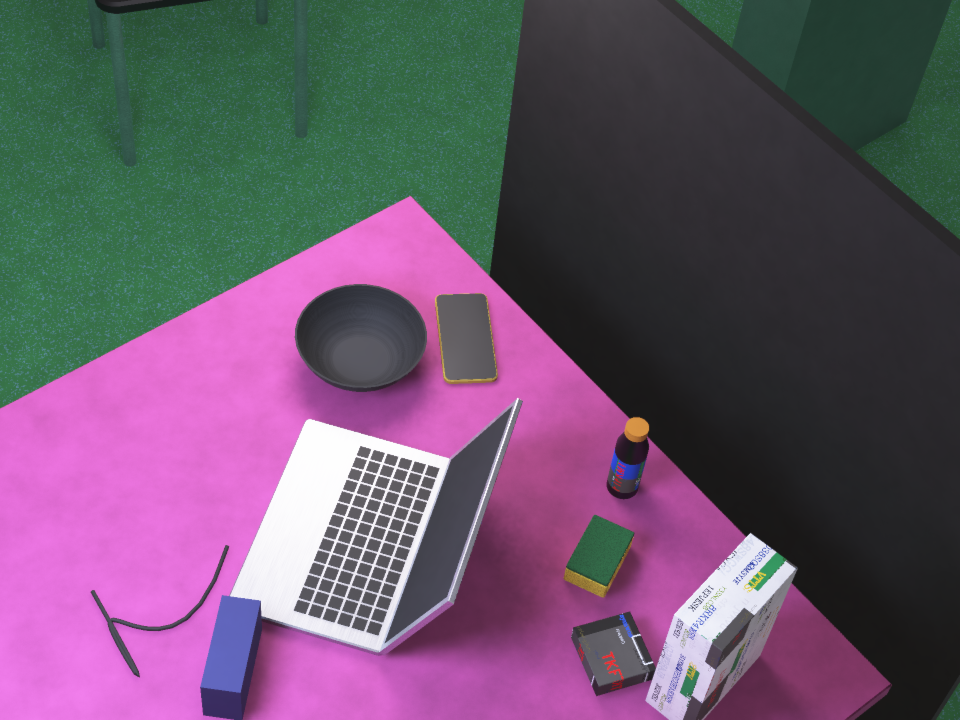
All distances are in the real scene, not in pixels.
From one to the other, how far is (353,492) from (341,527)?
5.6 centimetres

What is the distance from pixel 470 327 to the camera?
97.81 inches

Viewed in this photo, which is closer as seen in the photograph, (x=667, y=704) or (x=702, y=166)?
(x=667, y=704)

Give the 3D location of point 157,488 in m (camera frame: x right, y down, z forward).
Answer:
(-0.421, 0.168, 2.290)

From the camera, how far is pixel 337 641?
2.166 meters

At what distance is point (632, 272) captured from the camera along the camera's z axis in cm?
261.6

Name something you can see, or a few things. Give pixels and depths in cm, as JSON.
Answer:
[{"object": "bowl", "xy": [360, 337], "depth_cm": 246.3}, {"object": "phone", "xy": [465, 338], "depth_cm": 247.1}]

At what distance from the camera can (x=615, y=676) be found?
2145 millimetres

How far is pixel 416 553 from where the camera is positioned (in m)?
2.241

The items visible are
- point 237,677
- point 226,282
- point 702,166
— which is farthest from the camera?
point 226,282

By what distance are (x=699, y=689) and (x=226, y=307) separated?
2.892 ft

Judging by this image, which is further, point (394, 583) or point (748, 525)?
point (748, 525)

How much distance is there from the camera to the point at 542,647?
2.192 meters

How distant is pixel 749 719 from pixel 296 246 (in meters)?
1.829

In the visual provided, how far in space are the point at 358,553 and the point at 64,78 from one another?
2.068 meters

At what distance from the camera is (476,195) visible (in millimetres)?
3822

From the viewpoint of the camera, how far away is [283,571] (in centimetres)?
221.5

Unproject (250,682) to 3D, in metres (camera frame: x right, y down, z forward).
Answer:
(-0.279, 0.391, 2.130)
